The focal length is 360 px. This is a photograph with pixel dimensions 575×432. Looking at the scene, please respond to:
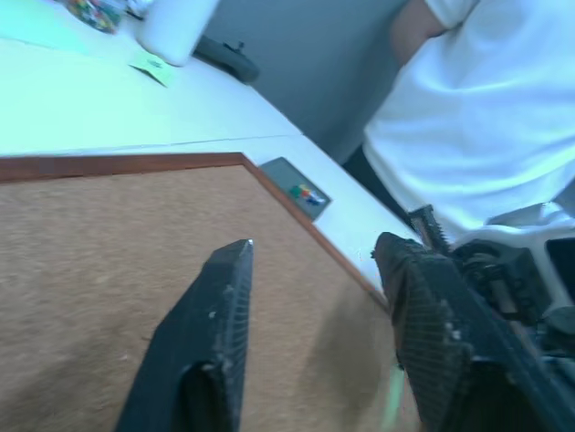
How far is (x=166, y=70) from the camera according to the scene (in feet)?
1.603

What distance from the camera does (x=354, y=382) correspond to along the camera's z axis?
9.29 inches

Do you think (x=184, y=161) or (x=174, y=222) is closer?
(x=174, y=222)

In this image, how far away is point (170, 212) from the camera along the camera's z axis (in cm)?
24.3

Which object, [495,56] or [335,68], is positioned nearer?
[495,56]

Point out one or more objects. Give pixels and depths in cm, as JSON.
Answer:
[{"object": "white shirt", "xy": [488, 107], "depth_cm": 60.0}]

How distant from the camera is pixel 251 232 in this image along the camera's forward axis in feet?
0.953

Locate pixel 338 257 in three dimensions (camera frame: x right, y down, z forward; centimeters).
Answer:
(5.0, 4.1, 35.6)

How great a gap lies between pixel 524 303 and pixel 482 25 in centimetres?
58.5

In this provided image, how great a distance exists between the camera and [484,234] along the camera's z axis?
22.6cm

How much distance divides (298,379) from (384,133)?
618 mm

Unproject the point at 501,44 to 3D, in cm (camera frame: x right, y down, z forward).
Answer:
(34.5, -27.7, 57.6)

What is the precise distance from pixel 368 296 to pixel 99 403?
0.833 ft

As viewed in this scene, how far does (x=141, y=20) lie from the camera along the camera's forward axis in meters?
0.577

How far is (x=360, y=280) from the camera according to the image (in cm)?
35.1

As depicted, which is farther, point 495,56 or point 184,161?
point 495,56

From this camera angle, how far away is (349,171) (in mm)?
793

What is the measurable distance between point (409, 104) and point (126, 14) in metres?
0.512
